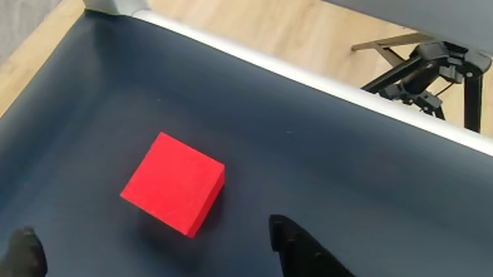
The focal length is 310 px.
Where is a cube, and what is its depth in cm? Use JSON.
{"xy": [173, 184], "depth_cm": 12.3}
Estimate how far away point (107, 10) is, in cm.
18.5
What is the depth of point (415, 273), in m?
0.13
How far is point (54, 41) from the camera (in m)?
1.14
